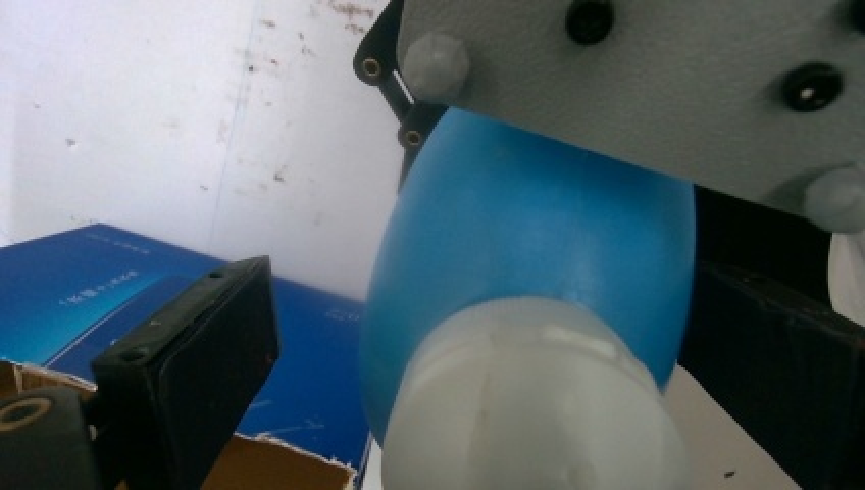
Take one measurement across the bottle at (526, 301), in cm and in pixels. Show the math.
Actual span ~ 5.7 cm
Opposite edges: (369, 297), (687, 307)
Span in the image = sqrt((687 - 369)**2 + (307 - 297)**2) = 318 px
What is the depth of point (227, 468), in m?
0.281
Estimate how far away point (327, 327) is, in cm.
29.7
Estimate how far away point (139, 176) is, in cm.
33.1
